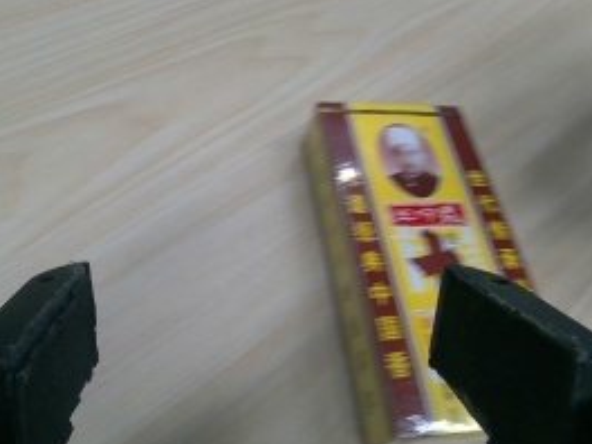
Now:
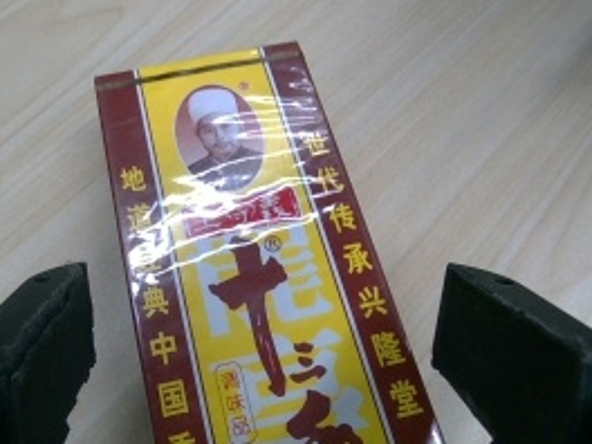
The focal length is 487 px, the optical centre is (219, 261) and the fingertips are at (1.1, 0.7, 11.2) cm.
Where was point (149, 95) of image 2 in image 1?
[357, 122]
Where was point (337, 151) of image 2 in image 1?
[492, 186]
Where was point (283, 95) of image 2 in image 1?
[454, 141]
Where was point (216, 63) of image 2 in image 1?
[404, 110]
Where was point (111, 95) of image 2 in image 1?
[327, 117]
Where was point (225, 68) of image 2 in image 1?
[410, 114]
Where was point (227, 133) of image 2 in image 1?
[414, 159]
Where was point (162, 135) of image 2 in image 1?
[368, 151]
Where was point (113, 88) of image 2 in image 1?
[328, 112]
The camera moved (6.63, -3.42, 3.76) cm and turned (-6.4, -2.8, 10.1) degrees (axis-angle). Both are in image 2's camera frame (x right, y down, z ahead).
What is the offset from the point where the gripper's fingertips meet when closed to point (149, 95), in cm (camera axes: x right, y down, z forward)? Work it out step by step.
Match in image 1: (357, 122)
Lens distortion: small
Without the rotation = (357, 122) rotated by (6.4, 2.8, -10.1) degrees = (356, 33)
Disparity in x = 356 - 149 = 207 px
Pixels from centre = 356 - 219 = 137 px
Depth = (focal length * move right - pixels from centre * move ahead) / disparity = (487 * 6.63 - 137 * 3.76) / 207 = (3228.81 - 515.12) / 207 = 2713.69 / 207 = 13.1 cm
Right of the camera = (x - centre x) * depth / focal length = (149 - 219) * 13.1 / 487 = -1.9 cm
Down from the camera = (y - centre y) * depth / focal length = (95 - 261) * 13.1 / 487 = -4.5 cm
From the fingertips = (right, down, depth) - fingertips = (-1.9, -4.5, 13.1) - (1.1, 0.7, 11.2) = (-3.0, -5.2, 1.9) cm
Is that point where the fingertips would close? no
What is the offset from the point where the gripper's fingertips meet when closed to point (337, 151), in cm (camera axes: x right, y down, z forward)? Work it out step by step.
Match in image 1: (492, 186)
Lens distortion: small
Without the rotation = (492, 186) rotated by (6.4, 2.8, -10.1) degrees = (509, 74)
Disparity in x = 509 - 337 = 172 px
Pixels from centre = 509 - 219 = 290 px
Depth = (focal length * move right - pixels from centre * move ahead) / disparity = (487 * 6.63 - 290 * 3.76) / 172 = (3228.81 - 1090.4) / 172 = 2138.41 / 172 = 12.4 cm
Right of the camera = (x - centre x) * depth / focal length = (337 - 219) * 12.4 / 487 = 3.0 cm
Down from the camera = (y - centre y) * depth / focal length = (151 - 261) * 12.4 / 487 = -2.8 cm
From the fingertips = (right, down, depth) - fingertips = (3.0, -2.8, 12.4) - (1.1, 0.7, 11.2) = (1.9, -3.5, 1.2) cm
Is that point where the fingertips would close? no
